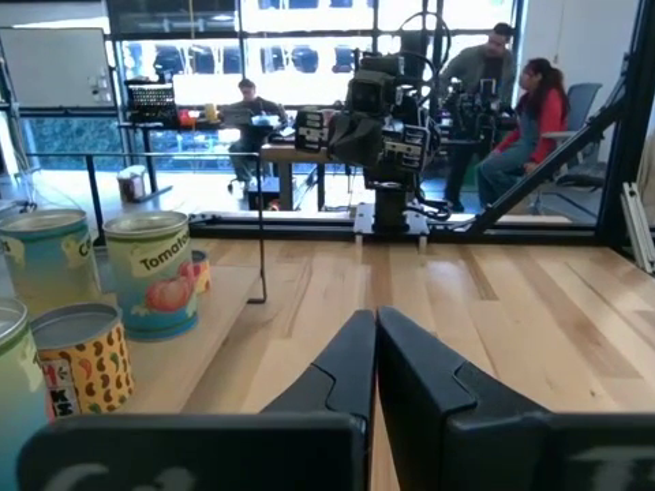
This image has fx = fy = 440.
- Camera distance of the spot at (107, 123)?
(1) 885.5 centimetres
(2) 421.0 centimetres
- 2
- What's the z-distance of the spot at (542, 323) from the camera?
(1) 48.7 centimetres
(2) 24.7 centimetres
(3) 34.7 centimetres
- 1
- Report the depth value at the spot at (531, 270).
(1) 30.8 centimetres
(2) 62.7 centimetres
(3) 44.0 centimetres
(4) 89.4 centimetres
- 2
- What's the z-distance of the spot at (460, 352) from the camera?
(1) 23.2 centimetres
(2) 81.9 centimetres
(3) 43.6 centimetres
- 3
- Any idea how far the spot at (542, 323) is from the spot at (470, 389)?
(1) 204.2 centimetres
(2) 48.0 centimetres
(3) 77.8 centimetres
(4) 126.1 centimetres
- 2
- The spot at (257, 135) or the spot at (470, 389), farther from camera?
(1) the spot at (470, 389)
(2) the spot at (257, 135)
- 2
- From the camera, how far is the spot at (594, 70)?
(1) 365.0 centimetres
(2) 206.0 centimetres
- 1
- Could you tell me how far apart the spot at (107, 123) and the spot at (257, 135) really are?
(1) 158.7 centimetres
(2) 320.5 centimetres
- 1
